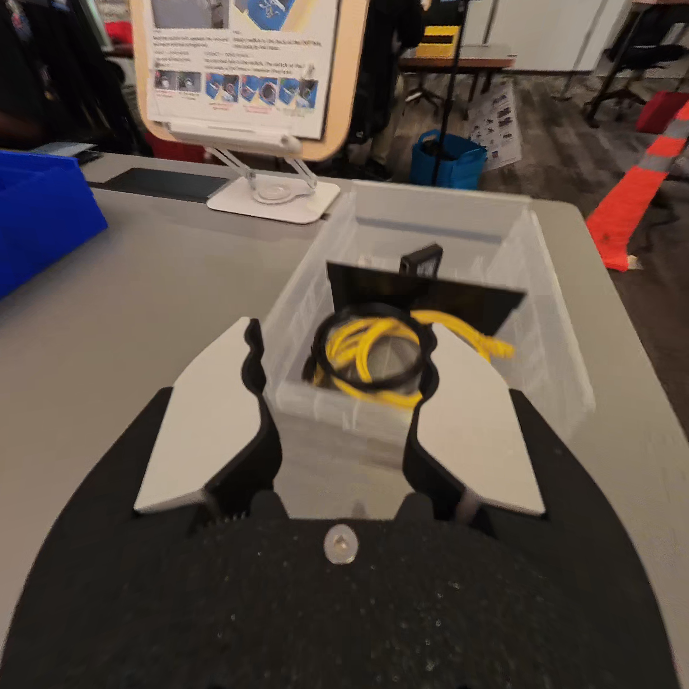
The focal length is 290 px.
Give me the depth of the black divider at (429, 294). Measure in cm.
Approximately 30 cm.
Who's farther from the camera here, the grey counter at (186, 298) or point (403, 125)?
Point (403, 125).
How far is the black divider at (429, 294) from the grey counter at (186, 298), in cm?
Approximately 31 cm.
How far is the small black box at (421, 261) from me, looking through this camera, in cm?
Approximately 34 cm.
